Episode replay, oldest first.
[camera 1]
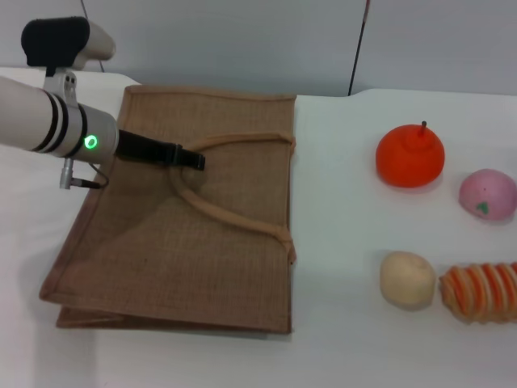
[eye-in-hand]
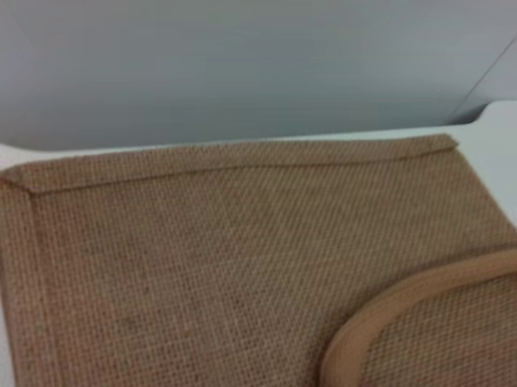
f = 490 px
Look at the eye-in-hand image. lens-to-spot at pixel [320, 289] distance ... 9.5 inches
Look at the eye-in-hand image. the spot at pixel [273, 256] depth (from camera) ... 9.6 inches
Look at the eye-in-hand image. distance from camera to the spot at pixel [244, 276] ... 9.2 inches
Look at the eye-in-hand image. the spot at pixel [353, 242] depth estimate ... 10.3 inches
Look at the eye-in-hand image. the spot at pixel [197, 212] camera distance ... 9.6 inches
